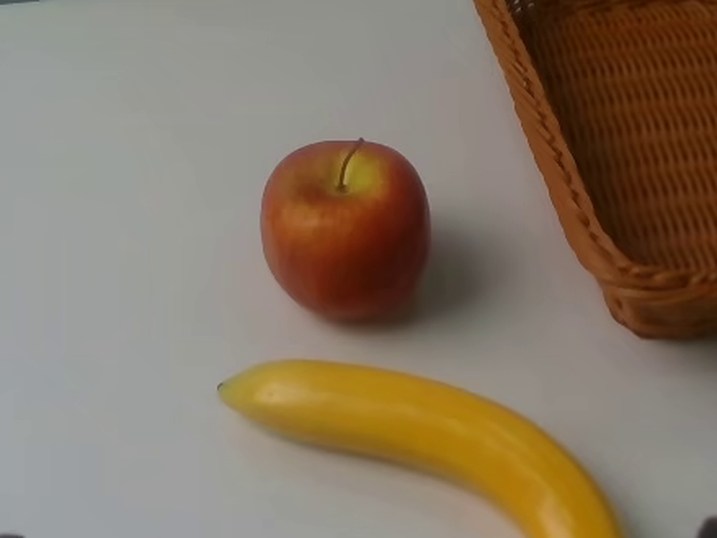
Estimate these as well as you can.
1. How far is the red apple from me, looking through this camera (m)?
Approximately 0.432 m
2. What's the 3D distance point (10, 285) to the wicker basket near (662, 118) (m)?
Approximately 0.358 m
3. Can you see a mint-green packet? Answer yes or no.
No
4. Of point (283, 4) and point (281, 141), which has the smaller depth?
Point (281, 141)
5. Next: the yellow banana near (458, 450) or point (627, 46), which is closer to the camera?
The yellow banana near (458, 450)
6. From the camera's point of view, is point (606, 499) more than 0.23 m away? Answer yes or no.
Yes
